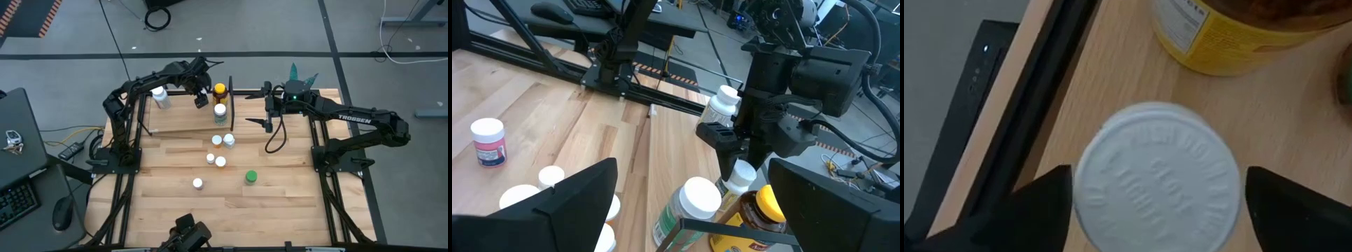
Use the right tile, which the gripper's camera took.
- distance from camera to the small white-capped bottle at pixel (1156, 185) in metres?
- Measured from the camera, the small white-capped bottle at pixel (1156, 185) is 0.086 m away.
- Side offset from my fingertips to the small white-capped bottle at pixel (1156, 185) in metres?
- The side offset from the fingertips to the small white-capped bottle at pixel (1156, 185) works out to 0.005 m to the left.
